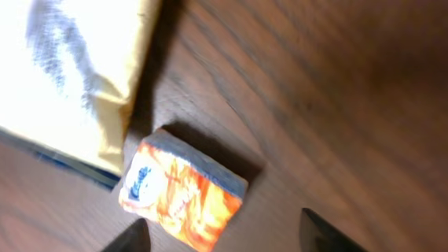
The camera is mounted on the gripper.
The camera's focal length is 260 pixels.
For a 40 millimetres opening, is the snack bag located at [182, 191] narrow enough?
Nope
camera to the snack bag located at [182, 191] distance pls
I need it in mm. No need to be exact. Write numbers in words.
One hundred fifty-three millimetres
